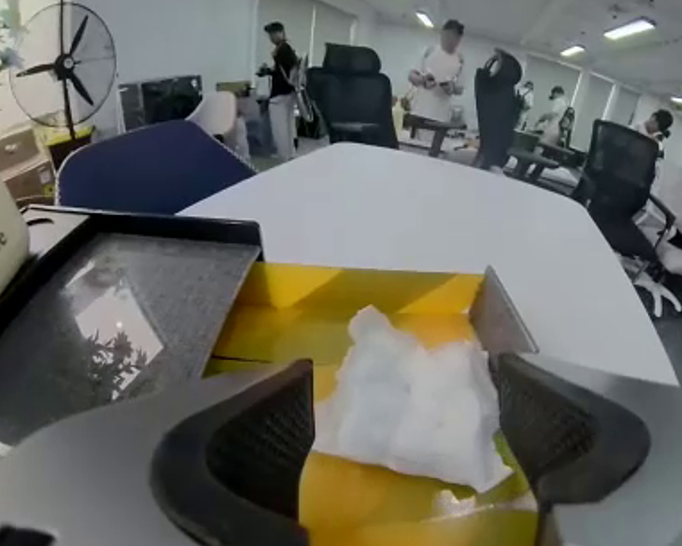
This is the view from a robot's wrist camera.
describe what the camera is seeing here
A gripper with two dark jaws is over an open yellow box holding a crumpled white wad, on a white table in an office with chairs and several people in the background.
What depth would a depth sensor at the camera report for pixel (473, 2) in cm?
It's about 259.0cm away.
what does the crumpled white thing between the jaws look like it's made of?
thin paper or tissue
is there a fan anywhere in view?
yes, at the upper left
